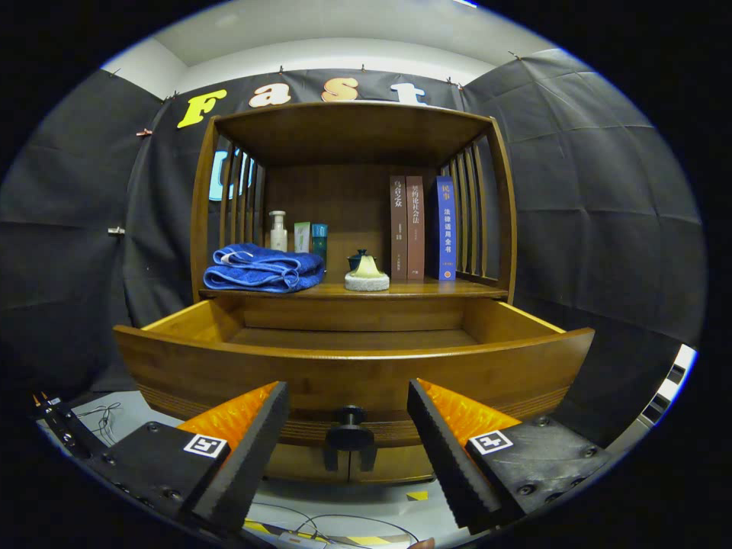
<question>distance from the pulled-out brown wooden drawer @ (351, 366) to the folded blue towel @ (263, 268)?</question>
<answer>about 25.2 centimetres</answer>
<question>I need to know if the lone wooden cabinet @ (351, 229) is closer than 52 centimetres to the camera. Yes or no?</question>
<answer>no</answer>
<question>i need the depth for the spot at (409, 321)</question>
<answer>about 48.4 centimetres</answer>
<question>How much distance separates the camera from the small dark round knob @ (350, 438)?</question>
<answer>about 13.4 centimetres</answer>
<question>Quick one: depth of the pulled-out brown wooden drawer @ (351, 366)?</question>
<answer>about 16.1 centimetres</answer>
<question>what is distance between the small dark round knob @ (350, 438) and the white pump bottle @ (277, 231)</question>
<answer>about 53.7 centimetres</answer>
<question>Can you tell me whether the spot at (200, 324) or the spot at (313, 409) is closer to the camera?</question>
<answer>the spot at (313, 409)</answer>
